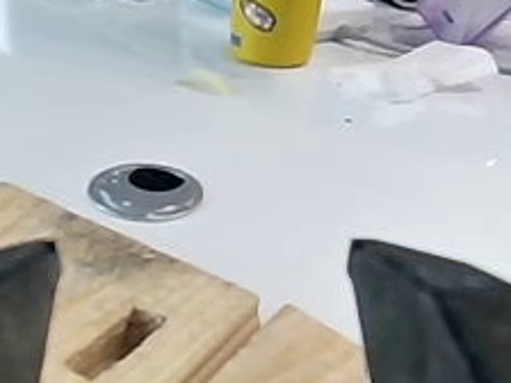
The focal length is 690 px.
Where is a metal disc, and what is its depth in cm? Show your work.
Pixel: (135, 192)
Edges: (90, 193), (201, 193)
Size in pixels = 201 - 90 = 111 px
True size ≈ 5.6 cm
Depth = focal length · true size / size in pixels = 690 · 5.6 / 111 = 34.8 cm
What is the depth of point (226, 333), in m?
0.22
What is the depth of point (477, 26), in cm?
56.8
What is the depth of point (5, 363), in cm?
8.1
